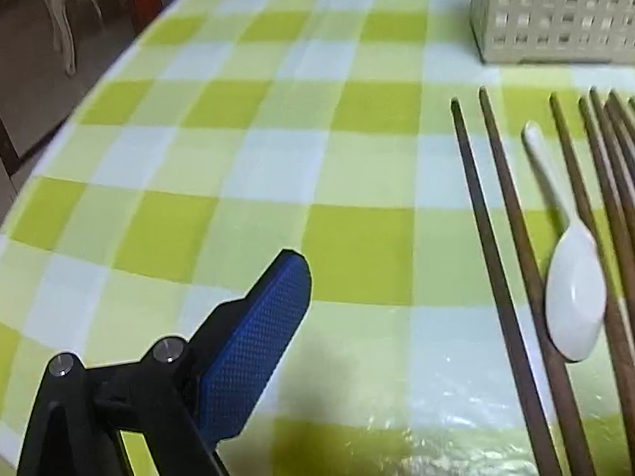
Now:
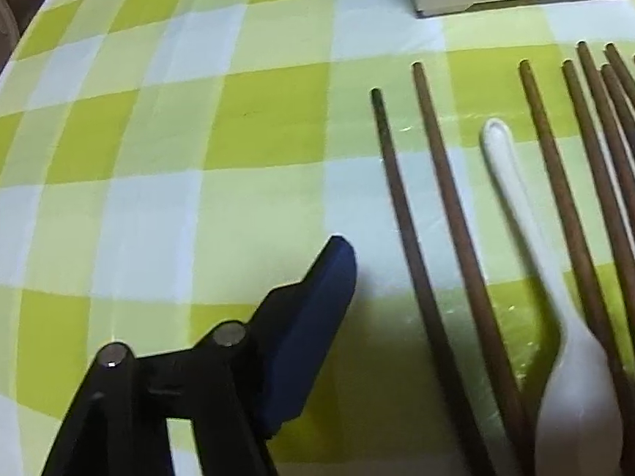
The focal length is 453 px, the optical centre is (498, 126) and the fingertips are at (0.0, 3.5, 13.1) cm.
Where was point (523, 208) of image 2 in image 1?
[548, 171]
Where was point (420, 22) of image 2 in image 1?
[484, 67]
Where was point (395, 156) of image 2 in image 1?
[466, 136]
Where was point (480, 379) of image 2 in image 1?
[513, 262]
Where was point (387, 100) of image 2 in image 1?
[461, 106]
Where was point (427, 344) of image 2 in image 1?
[479, 241]
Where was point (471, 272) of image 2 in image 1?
[511, 203]
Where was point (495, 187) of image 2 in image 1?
[530, 159]
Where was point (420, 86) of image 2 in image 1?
[483, 101]
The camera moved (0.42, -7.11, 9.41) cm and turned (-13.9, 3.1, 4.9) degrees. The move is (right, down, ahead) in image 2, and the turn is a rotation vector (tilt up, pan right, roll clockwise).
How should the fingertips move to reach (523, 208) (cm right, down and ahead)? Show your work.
Same point in image 1: (548, 171)
Lens distortion: small
With the camera's turn undone = (548, 171) rotated by (13.9, -3.1, -4.9) degrees = (522, 57)
Shift in y = 57 − 208 = -151 px
Pixels from centre = 57 − 126 = -69 px
Depth = (focal length × move down − pixels from centre × move ahead) / shift = (453 × (-7.11) − (-69) × 9.41) / (-151) = (-3220.83 − (-649.29)) / (-151) = -2571.54 / (-151) = 17.0 cm
Right of the camera = (x − centre x) × depth / focal length = (523 − 498) × 17.0 / 453 = 0.9 cm
Down from the camera = (y − centre y) × depth / focal length = (208 − 126) × 17.0 / 453 = 3.1 cm
Offset = (right, down, depth) − fingertips = (0.9, 3.1, 17.0) − (0.0, 3.5, 13.1) = (0.9, -0.4, 3.9) cm
Is that point where the fingertips would close? no
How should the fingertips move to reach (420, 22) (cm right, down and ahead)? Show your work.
Same point in image 1: (484, 67)
Lens distortion: small
With the camera's turn undone = (484, 67) rotated by (13.9, -3.1, -4.9) degrees = (447, -48)
Shift in y = -48 − 22 = -70 px
Pixels from centre = -48 − 126 = -174 px
Depth = (focal length × move down − pixels from centre × move ahead) / shift = (453 × (-7.11) − (-174) × 9.41) / (-70) = (-3220.83 − (-1637.34)) / (-70) = -1583.49 / (-70) = 22.6 cm
Right of the camera ≈ -4.0 cm
Down from the camera ≈ -5.4 cm
Offset = (right, down, depth) − fingertips = (-4.0, -5.4, 22.6) − (0.0, 3.5, 13.1) = (-4.0, -8.9, 9.5) cm
Is that point where the fingertips would close? no
